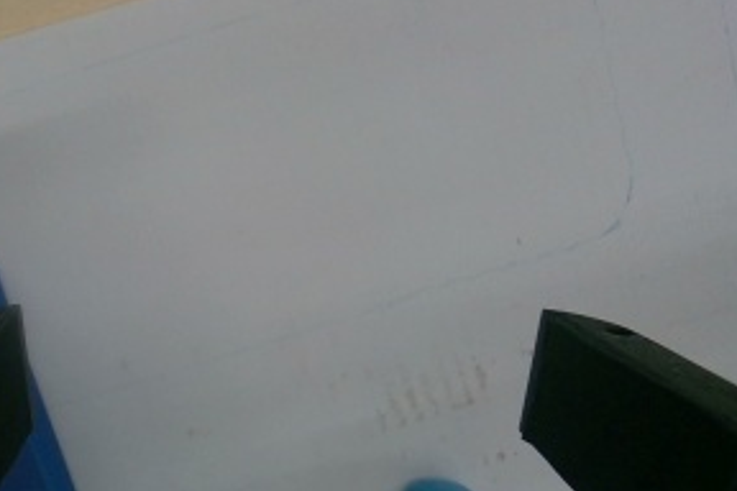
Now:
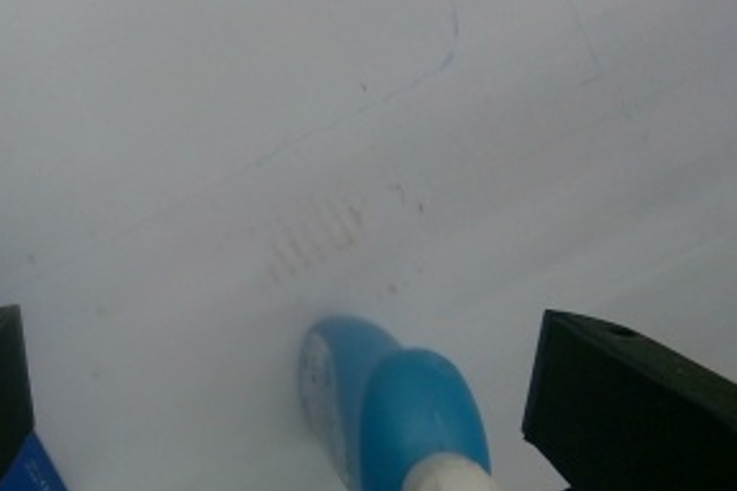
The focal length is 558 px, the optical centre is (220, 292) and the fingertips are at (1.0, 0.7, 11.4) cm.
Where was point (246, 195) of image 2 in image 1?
[370, 337]
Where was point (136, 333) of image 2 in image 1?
[224, 463]
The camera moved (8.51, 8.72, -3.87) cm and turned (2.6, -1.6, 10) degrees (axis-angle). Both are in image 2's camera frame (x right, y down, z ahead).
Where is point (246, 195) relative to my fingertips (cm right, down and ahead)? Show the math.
In image 1: (370, 337)
Lens distortion: small
With the camera's turn undone = (370, 337) rotated by (-2.6, 1.6, -10) degrees = (395, 334)
Disparity in x = 395 - 246 = 149 px
Pixels from centre = 395 - 220 = 175 px
Depth = (focal length * move right - pixels from centre * move ahead) / disparity = (558 * 8.51 - 175 * (-3.87)) / 149 = (4748.58 - (-677.25)) / 149 = 5425.83 / 149 = 36.4 cm
Right of the camera = (x - centre x) * depth / focal length = (246 - 220) * 36.4 / 558 = 1.7 cm
Down from the camera = (y - centre y) * depth / focal length = (195 - 292) * 36.4 / 558 = -6.3 cm
Offset = (right, down, depth) - fingertips = (1.7, -6.3, 36.4) - (1.0, 0.7, 11.4) = (0.7, -7.0, 25.0) cm
Would closing now pinch that exact spot? no
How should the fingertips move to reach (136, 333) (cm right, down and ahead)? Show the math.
In image 1: (224, 463)
Lens distortion: small
With the camera's turn undone = (224, 463) rotated by (-2.6, 1.6, -10) degrees = (272, 486)
Disparity in y = 486 - 333 = 153 px
Pixels from centre = 486 - 292 = 194 px
Depth = (focal length * move down - pixels from centre * move ahead) / disparity = (558 * 8.72 - 194 * (-3.87)) / 153 = (4865.76 - (-750.78)) / 153 = 5616.54 / 153 = 36.7 cm
Right of the camera = (x - centre x) * depth / focal length = (136 - 220) * 36.7 / 558 = -5.5 cm
Down from the camera = (y - centre y) * depth / focal length = (333 - 292) * 36.7 / 558 = 2.7 cm
Offset = (right, down, depth) - fingertips = (-5.5, 2.7, 36.7) - (1.0, 0.7, 11.4) = (-6.5, 2.0, 25.3) cm
Would closing now pinch that exact spot? no
